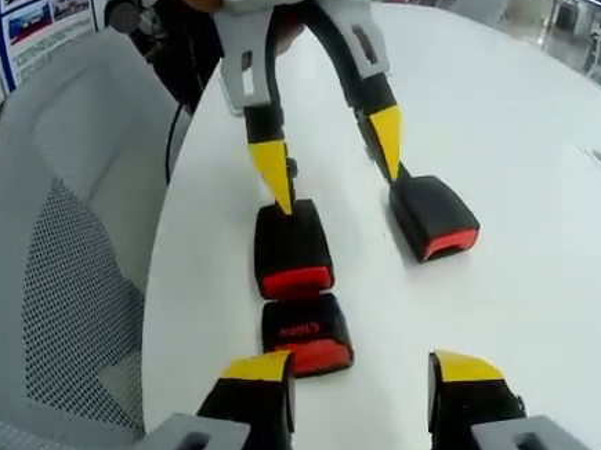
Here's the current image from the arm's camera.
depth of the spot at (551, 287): 0.175 metres
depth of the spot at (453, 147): 0.307 metres
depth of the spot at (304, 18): 0.153 metres
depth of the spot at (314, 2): 0.138 metres
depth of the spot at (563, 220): 0.222 metres
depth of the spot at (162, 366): 0.171 metres
